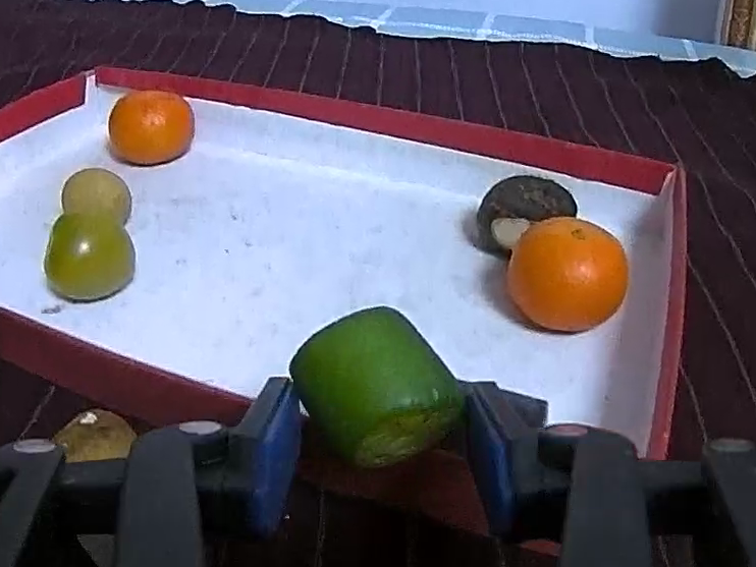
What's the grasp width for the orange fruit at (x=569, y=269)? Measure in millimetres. 42
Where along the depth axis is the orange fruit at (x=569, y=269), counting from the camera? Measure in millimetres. 248
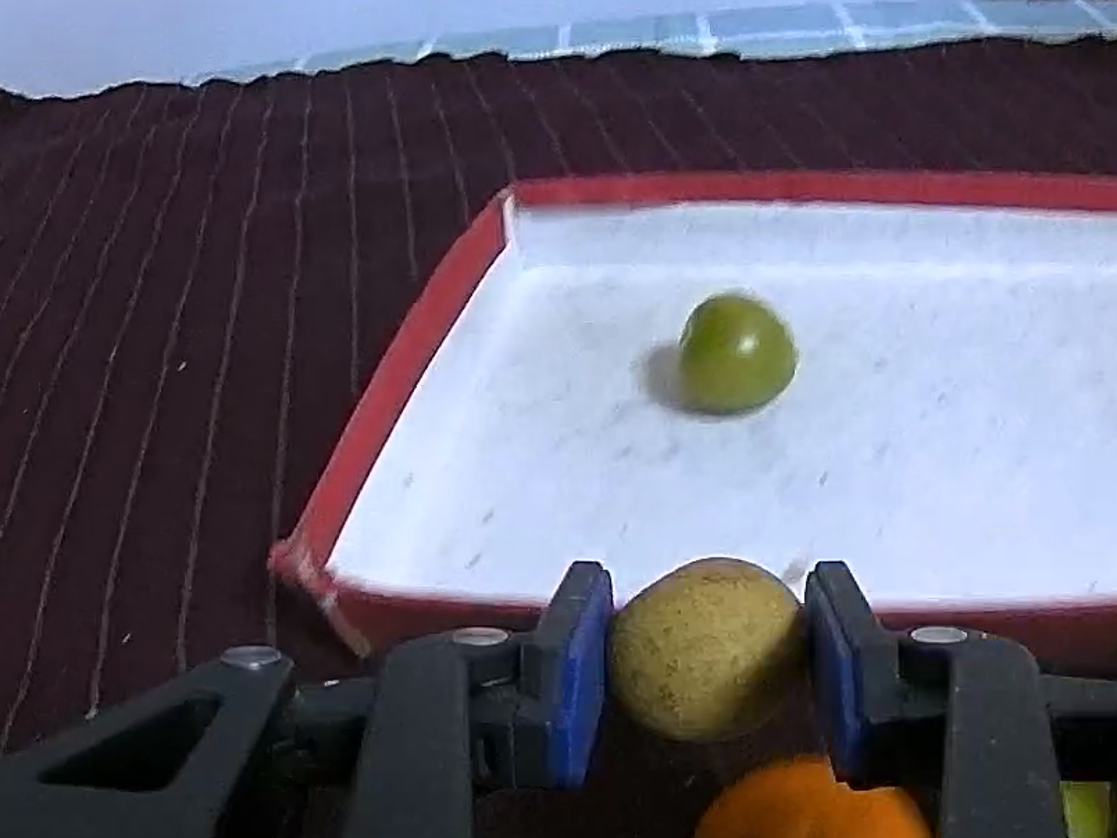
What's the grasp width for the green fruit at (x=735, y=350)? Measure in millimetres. 34
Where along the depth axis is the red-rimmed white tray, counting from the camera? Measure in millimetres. 295
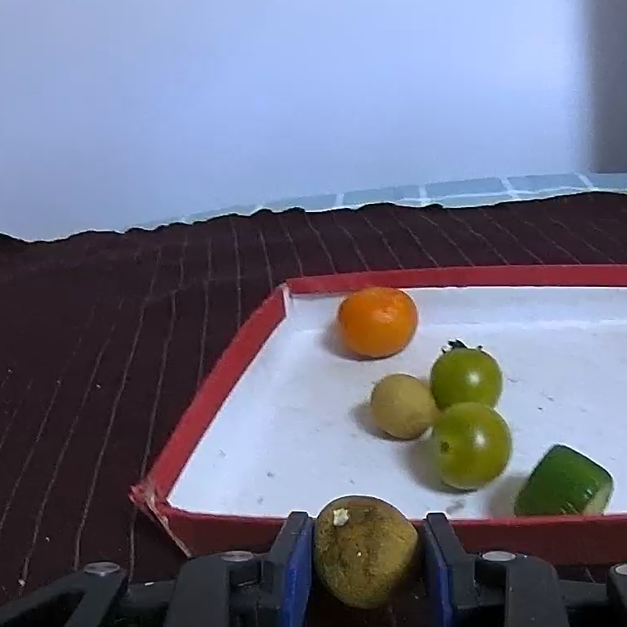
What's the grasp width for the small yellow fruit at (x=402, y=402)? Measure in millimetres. 29
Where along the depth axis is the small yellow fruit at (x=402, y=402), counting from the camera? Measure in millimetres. 269
